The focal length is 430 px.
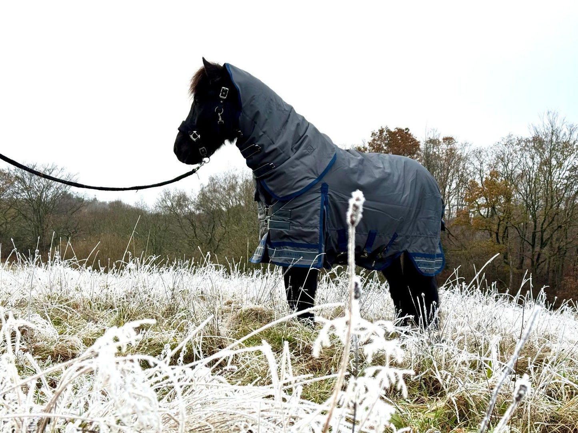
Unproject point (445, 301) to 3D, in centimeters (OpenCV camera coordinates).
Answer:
(161, 88, 441)

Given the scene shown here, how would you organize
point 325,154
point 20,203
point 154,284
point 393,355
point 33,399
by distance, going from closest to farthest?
point 33,399, point 393,355, point 325,154, point 154,284, point 20,203

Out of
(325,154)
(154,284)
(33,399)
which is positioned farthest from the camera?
(154,284)

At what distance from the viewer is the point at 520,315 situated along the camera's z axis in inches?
125

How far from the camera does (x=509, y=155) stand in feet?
66.8

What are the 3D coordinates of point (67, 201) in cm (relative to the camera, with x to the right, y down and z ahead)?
(-920, -61, 1783)

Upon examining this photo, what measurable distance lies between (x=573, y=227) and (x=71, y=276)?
18.7 m

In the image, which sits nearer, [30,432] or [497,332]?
[30,432]

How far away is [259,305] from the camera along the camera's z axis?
3283 mm

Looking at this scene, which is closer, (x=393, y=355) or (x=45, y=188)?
(x=393, y=355)

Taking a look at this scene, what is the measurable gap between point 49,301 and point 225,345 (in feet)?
5.40

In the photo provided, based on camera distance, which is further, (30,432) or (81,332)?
(81,332)

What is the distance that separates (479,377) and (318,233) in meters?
1.22

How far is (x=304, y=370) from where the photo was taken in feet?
7.61

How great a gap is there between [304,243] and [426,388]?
1.11 metres

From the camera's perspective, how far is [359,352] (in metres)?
2.38

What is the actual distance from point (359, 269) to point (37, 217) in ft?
45.5

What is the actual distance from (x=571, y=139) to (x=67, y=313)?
66.8 feet

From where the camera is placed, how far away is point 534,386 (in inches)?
81.6

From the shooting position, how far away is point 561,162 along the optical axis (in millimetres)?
17781

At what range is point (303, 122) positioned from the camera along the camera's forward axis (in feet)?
10.1

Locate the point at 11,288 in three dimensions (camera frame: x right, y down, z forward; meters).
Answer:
(-2.23, 0.58, 3.46)

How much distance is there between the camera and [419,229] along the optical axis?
316cm
